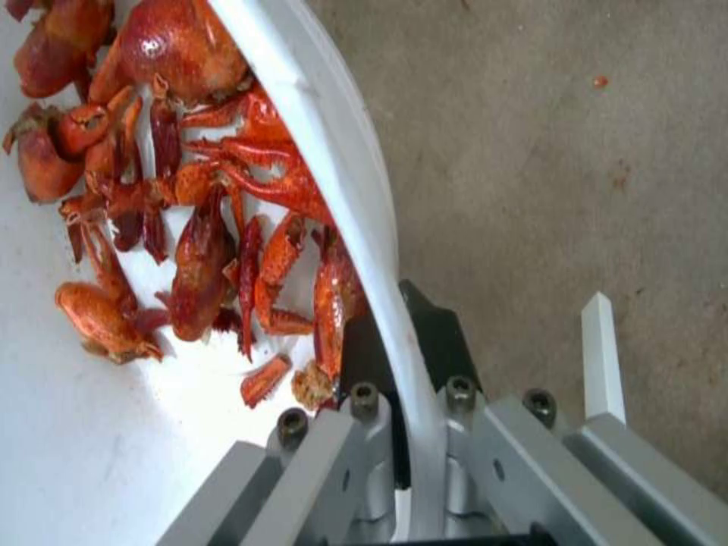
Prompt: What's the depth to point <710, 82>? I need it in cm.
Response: About 56.9 centimetres.

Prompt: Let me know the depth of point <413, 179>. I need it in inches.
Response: About 32.8 inches.

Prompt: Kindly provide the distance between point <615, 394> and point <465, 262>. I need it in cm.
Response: About 35.4 centimetres.

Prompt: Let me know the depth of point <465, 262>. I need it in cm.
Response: About 84.8 centimetres.

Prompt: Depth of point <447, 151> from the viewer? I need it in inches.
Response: About 30.8 inches.

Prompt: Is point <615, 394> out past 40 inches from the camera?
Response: Nope.

